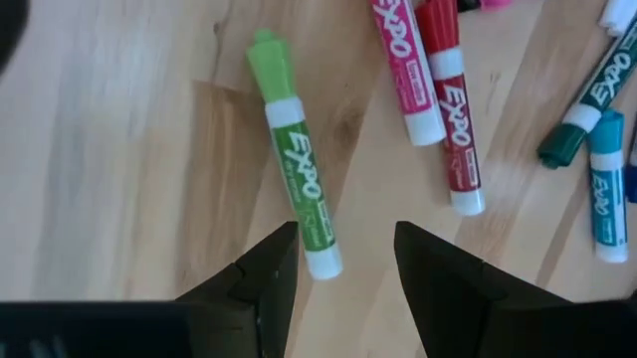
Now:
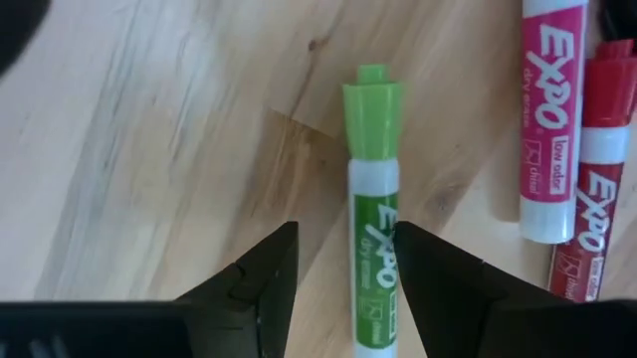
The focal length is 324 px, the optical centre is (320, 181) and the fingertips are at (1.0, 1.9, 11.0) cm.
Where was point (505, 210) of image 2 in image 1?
[397, 128]
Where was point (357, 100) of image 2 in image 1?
[257, 56]
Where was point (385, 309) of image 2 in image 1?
[317, 217]
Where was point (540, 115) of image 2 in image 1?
[394, 49]
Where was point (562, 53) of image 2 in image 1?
[392, 1]
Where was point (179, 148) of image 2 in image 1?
[132, 122]
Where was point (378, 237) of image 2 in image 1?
[295, 157]
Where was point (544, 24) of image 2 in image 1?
out of view
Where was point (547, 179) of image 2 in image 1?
[412, 94]
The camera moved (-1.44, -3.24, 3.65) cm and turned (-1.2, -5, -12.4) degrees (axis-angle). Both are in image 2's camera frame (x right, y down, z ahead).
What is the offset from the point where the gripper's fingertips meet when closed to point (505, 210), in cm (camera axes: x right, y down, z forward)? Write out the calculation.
Match in image 1: (397, 128)
Lens distortion: small
Without the rotation = (397, 128) rotated by (1.2, 5, 12.4) degrees = (438, 141)
Disparity in y = 141 - 210 = -69 px
Pixels from centre = 141 - 181 = -40 px
Depth = (focal length * move down - pixels from centre * move ahead) / disparity = (324 * (-3.24) - (-40) * 3.65) / (-69) = (-1049.76 - (-146)) / (-69) = -903.76 / (-69) = 13.1 cm
Right of the camera = (x - centre x) * depth / focal length = (505 - 320) * 13.1 / 324 = 7.5 cm
Down from the camera = (y - centre y) * depth / focal length = (210 - 181) * 13.1 / 324 = 1.2 cm
Offset = (right, down, depth) - fingertips = (7.5, 1.2, 13.1) - (1.0, 1.9, 11.0) = (6.5, -0.7, 2.1) cm
Between the fingers? no
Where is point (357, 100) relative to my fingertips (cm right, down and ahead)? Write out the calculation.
Match in image 1: (257, 56)
Lens distortion: small
Without the rotation = (257, 56) rotated by (1.2, 5, 12.4) degrees = (314, 42)
Disparity in y = 42 - 100 = -58 px
Pixels from centre = 42 - 181 = -139 px
Depth = (focal length * move down - pixels from centre * move ahead) / disparity = (324 * (-3.24) - (-139) * 3.65) / (-58) = (-1049.76 - (-507.35)) / (-58) = -542.41 / (-58) = 9.4 cm
Right of the camera = (x - centre x) * depth / focal length = (357 - 320) * 9.4 / 324 = 1.1 cm
Down from the camera = (y - centre y) * depth / focal length = (100 - 181) * 9.4 / 324 = -2.4 cm
Offset = (right, down, depth) - fingertips = (1.1, -2.4, 9.4) - (1.0, 1.9, 11.0) = (0.1, -4.3, -1.6) cm
Between the fingers? no
